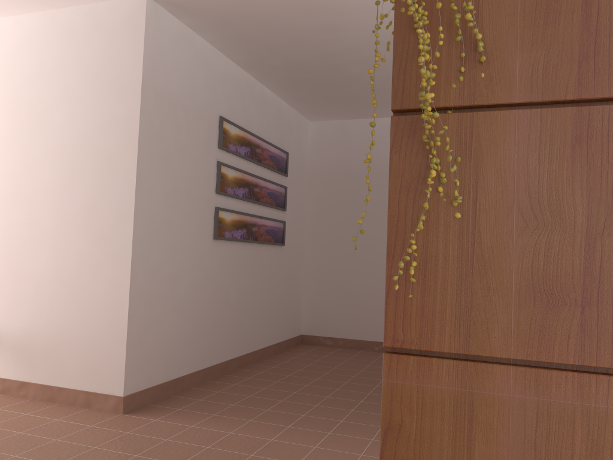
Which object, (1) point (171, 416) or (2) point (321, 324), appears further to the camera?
(2) point (321, 324)

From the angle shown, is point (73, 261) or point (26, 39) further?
point (26, 39)

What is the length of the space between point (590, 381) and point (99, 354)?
295cm

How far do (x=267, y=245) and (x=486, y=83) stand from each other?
4.19 m

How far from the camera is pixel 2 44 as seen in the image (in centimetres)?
360

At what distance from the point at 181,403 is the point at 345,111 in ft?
11.3

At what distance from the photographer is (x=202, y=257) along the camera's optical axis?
3.89 m

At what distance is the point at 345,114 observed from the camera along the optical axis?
18.6ft

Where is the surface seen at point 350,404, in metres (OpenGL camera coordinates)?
(0.29, -1.15, -3.49)

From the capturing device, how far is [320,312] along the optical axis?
585 centimetres

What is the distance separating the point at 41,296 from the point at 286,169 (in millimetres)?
2690

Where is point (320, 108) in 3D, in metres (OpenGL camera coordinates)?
(0.15, 1.26, -5.50)

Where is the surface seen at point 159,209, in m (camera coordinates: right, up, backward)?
(-0.94, 0.13, -3.38)

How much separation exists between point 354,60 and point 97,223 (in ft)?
7.45

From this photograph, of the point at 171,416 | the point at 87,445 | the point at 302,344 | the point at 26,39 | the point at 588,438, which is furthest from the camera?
the point at 302,344

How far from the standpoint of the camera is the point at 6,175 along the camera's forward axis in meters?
3.51

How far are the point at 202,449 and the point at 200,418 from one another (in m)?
0.49

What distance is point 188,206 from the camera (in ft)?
12.1

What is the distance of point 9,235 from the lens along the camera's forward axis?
11.4 ft

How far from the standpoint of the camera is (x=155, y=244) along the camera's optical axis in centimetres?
335

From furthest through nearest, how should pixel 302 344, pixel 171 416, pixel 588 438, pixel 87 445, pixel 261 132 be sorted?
pixel 302 344 > pixel 261 132 > pixel 171 416 > pixel 87 445 > pixel 588 438

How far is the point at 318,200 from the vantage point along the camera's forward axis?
19.5 feet

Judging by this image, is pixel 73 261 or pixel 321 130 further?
pixel 321 130
